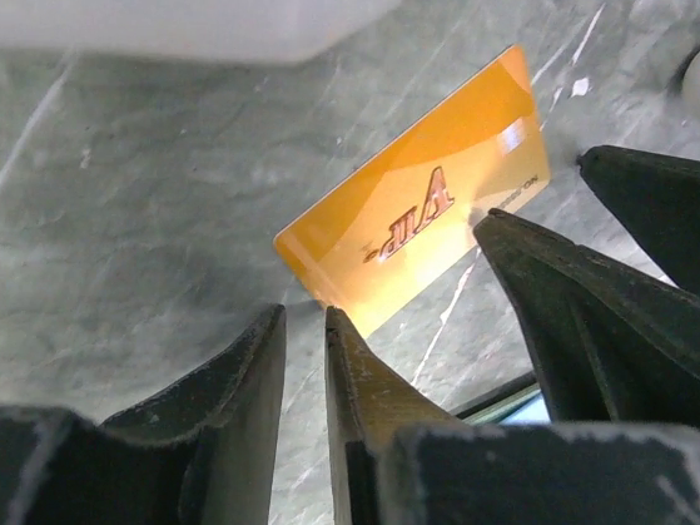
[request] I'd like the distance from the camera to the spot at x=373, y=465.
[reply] 4.4 cm.
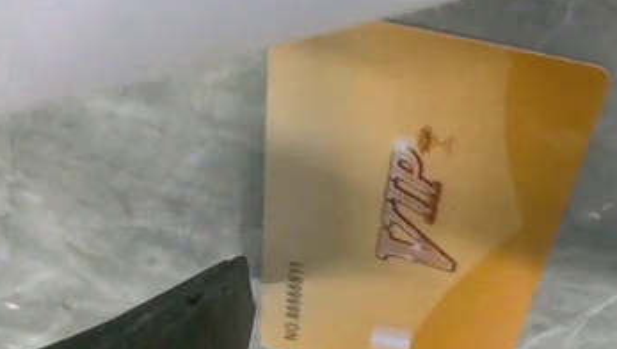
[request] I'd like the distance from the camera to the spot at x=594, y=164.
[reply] 12.6 cm.
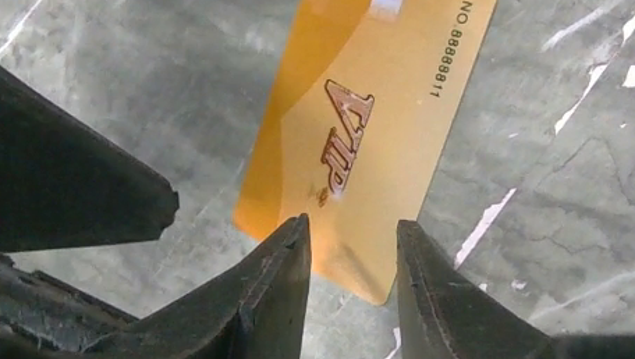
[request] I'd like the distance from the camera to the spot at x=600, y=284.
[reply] 12.9 cm.
